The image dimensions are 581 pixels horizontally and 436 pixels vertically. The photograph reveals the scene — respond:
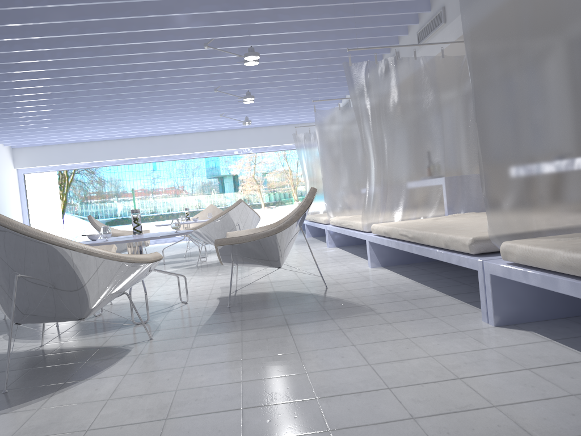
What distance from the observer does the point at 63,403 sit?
1881 mm

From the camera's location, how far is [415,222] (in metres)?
3.95

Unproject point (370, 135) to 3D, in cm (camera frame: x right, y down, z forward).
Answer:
(72, -74, 453)

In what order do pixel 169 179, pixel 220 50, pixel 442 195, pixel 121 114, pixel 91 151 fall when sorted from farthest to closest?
pixel 169 179, pixel 91 151, pixel 121 114, pixel 220 50, pixel 442 195

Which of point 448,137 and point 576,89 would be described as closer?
point 576,89

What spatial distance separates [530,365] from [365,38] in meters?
4.78

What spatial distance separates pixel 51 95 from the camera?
713cm

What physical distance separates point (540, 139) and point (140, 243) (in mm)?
2531

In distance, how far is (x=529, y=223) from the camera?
2349 millimetres

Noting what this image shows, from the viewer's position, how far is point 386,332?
2404mm

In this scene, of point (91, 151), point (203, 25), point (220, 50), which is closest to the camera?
point (203, 25)

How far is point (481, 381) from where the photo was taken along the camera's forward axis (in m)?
1.70

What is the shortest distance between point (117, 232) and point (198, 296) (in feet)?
11.8

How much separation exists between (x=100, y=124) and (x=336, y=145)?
5138mm

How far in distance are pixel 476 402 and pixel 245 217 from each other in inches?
180

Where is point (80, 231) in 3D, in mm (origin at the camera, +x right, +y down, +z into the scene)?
(-5437, 360, 13014)

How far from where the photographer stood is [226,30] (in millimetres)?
5279

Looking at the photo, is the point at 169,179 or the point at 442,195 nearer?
the point at 442,195

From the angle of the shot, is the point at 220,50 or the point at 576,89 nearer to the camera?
the point at 576,89

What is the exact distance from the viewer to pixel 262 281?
14.3 ft

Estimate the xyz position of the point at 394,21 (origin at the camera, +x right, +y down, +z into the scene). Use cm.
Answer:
(113, -212, 545)

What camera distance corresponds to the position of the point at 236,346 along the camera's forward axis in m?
2.42

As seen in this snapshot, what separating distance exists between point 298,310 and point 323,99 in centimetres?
681
